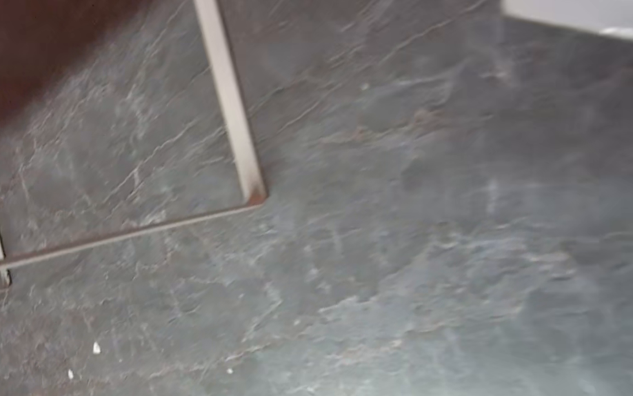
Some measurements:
Prompt: What depth does the camera see the surface at <217, 352> at?
a: 18.1 in b: 10.4 in
Response: b

Prompt: How far is the surface at <343, 357> from me, looking through this camera?
a: 9.1 in b: 2.7 in c: 4.9 in
Response: a

Prompt: For the surface at <600, 222> and the surface at <303, 301>, whose distance to the camera is larger?
a: the surface at <600, 222> b: the surface at <303, 301>
Response: b

Prompt: Where along the depth axis is the surface at <67, 26>, counting from the camera?
a: 5.7 in b: 1.4 in c: 2.8 in d: 11.7 in
Response: d

Prompt: Work out how far the surface at <269, 305> is from the surface at <600, 222>.
a: 20.2 in b: 10.3 in c: 5.3 in
Response: c

Prompt: How far off is the surface at <217, 352> from the surface at <303, 301>?
a: 2.6 in b: 1.6 in
Response: a

Prompt: Checking: how far is the surface at <387, 350> from my camera right now?
a: 70.0 in b: 17.5 in c: 8.7 in d: 35.0 in
Response: c

